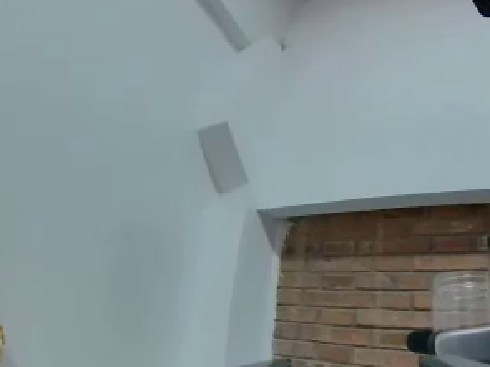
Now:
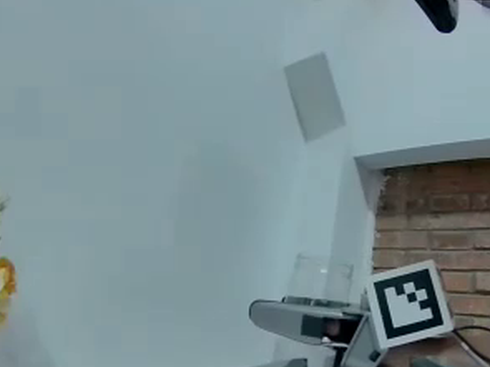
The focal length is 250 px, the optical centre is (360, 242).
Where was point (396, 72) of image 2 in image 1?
[298, 129]
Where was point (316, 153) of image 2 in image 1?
[225, 207]
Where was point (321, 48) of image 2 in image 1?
[227, 117]
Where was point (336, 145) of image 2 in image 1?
[240, 200]
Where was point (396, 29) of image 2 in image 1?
[307, 82]
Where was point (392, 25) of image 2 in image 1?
[305, 78]
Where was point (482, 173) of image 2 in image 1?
[368, 222]
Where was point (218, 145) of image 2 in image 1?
[137, 212]
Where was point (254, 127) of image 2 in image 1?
[169, 190]
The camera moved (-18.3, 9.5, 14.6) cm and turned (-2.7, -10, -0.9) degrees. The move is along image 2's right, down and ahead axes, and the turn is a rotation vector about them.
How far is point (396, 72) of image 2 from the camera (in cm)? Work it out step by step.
In image 1: (298, 129)
Lens distortion: too large to triangulate
Depth by eye ≈ 71.4 cm
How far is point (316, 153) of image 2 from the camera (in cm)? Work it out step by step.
In image 1: (225, 207)
Lens distortion: too large to triangulate
Depth by eye ≈ 69.9 cm
